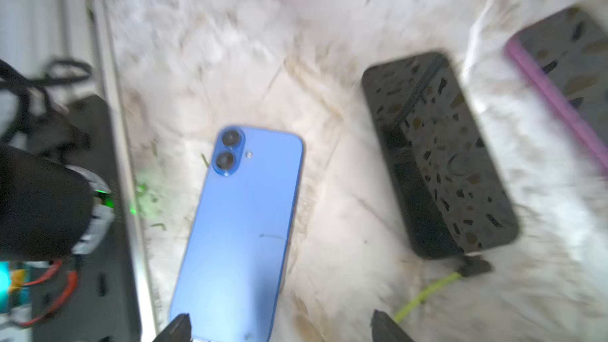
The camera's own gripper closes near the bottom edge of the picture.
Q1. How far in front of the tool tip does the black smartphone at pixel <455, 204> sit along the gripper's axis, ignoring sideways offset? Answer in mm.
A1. 75 mm.

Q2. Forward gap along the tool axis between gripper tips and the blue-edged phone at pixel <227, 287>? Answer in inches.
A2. 2.0 in.

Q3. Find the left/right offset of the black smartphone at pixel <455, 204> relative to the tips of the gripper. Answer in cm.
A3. Right 11.8 cm.

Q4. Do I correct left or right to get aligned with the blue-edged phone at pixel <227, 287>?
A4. Left.

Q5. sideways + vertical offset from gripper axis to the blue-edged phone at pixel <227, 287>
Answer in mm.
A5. Left 39 mm, then down 34 mm.

